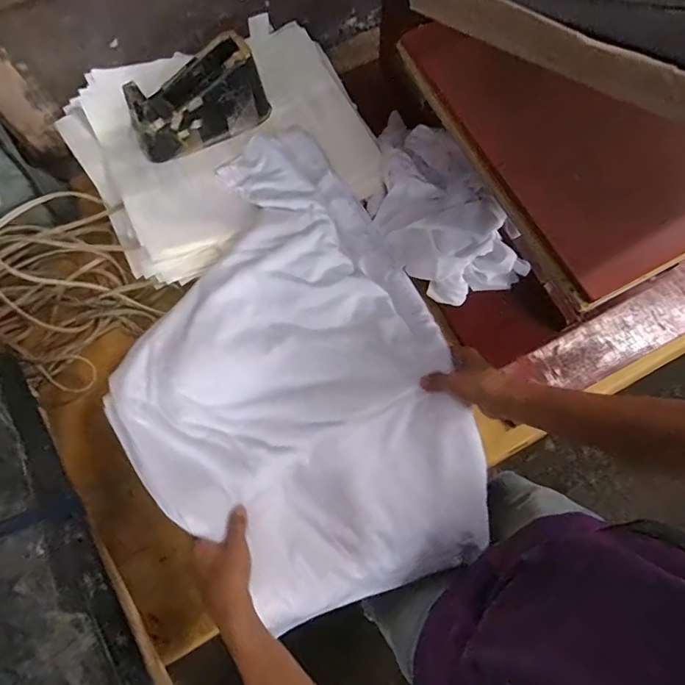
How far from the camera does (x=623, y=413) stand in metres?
0.470

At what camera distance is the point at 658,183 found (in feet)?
1.833

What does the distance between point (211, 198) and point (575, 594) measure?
0.659 m

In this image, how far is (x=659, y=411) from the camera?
1.478 ft

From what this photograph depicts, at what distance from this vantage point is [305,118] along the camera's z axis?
73.7 cm

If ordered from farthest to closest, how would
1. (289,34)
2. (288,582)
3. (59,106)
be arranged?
(289,34)
(59,106)
(288,582)

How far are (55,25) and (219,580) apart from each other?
2.473 feet

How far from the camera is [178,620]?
2.027ft

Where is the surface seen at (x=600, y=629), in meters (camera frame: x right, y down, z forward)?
(0.224, 0.250, 0.401)

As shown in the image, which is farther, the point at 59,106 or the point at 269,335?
the point at 59,106

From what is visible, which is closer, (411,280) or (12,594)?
(12,594)

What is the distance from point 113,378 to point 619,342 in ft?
2.347

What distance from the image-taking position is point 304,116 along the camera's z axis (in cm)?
73.7

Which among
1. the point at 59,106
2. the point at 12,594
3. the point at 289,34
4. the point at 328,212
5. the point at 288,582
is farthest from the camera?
the point at 289,34

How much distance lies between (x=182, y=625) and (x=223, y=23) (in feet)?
2.952

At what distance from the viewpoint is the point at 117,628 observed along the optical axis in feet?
1.517

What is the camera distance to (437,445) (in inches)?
23.65

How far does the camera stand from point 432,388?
60.6 cm

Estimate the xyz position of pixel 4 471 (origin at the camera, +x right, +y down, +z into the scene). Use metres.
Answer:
(-0.355, 0.135, 0.483)

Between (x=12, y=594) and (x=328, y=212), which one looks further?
(x=328, y=212)

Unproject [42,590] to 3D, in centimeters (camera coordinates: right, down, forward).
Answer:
(-29.2, 24.1, 44.8)

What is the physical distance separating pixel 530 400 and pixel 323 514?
11.58 inches

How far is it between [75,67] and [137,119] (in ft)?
0.551
